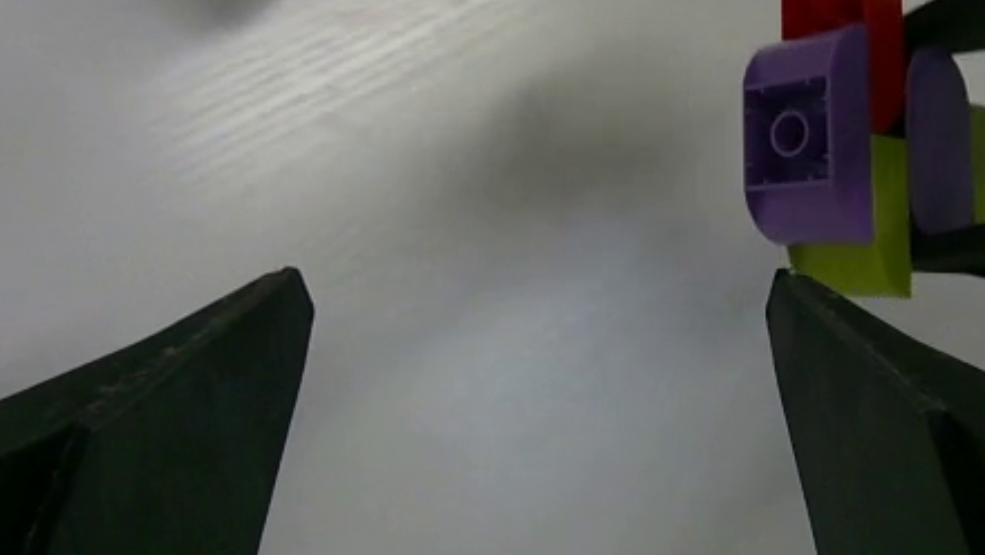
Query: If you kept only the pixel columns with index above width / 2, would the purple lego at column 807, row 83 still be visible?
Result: yes
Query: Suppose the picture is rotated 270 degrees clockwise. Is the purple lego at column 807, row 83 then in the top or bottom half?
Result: top
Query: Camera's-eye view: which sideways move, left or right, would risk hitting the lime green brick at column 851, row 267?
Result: right
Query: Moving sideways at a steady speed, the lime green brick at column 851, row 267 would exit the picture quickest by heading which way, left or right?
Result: right
